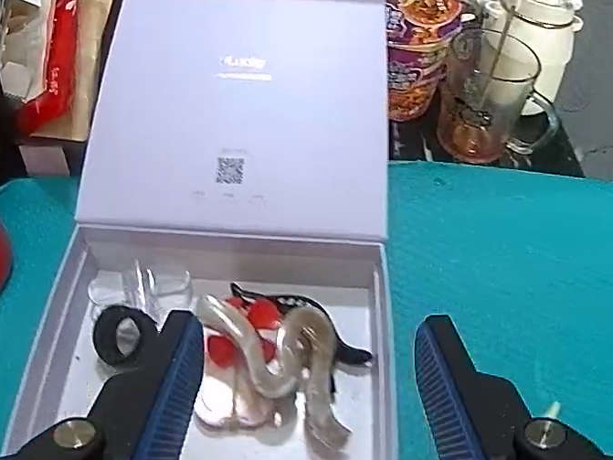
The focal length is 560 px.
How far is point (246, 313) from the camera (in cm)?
36.2
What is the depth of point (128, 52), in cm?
42.6
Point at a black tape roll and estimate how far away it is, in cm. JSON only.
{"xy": [105, 330], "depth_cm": 34.7}
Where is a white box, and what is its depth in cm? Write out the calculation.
Location: (248, 58)
Edges: (68, 248), (384, 256)
Size in the image = sqrt((384 - 68)^2 + (256 - 248)^2) = 316 px
True size: about 22.6 cm
Distance = focal length * true size / size in the image = 560 * 22.6 / 316 = 40.1 cm
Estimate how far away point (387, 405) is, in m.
0.311
